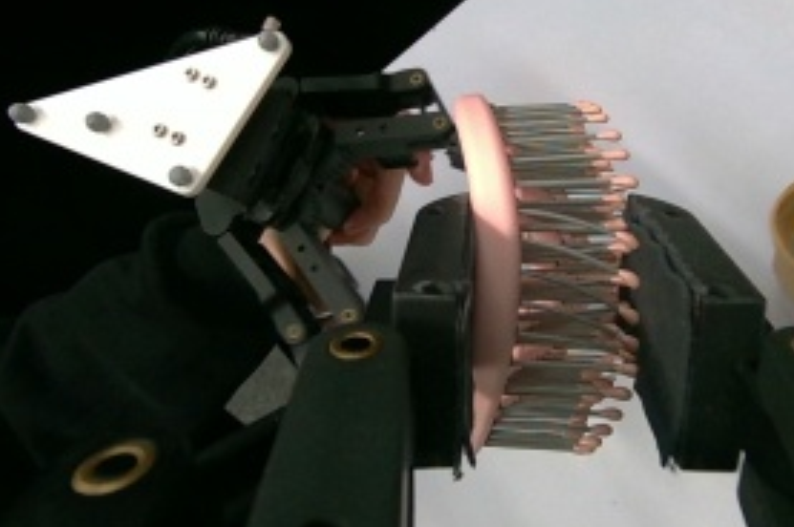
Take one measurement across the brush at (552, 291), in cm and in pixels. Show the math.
True span ≈ 7.2 cm
Endpoints: (543, 103), (561, 449)
Apparent span = √((561 - 543)² + (449 - 103)²) = 346 px
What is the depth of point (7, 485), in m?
0.340
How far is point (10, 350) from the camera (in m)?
0.344
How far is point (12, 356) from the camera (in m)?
0.341
